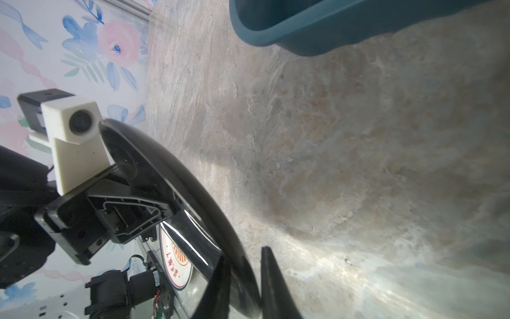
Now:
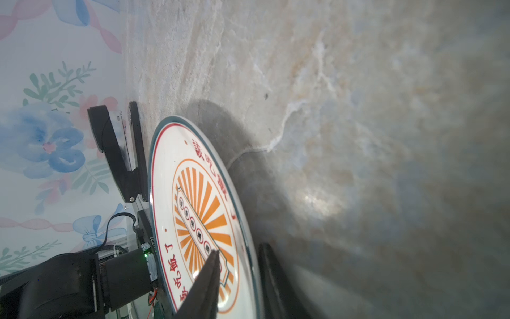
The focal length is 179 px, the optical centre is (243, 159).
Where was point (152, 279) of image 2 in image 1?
[156, 285]
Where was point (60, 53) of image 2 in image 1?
hidden
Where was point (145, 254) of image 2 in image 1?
[153, 271]
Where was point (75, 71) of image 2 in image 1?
hidden
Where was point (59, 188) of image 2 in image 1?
hidden
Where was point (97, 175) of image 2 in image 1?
hidden
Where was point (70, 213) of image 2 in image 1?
[96, 268]
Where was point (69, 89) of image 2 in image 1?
hidden
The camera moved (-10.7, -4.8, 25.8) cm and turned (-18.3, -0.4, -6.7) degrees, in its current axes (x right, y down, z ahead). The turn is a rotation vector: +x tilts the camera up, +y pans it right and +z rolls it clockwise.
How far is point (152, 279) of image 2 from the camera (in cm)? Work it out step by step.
Same point in image 1: (156, 285)
Lens distortion: small, but non-square pixels can throw off triangulation
Depth ≈ 25.4 cm
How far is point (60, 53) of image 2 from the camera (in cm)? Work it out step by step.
Same point in image 1: hidden, so can't triangulate
Depth ≈ 34.4 cm
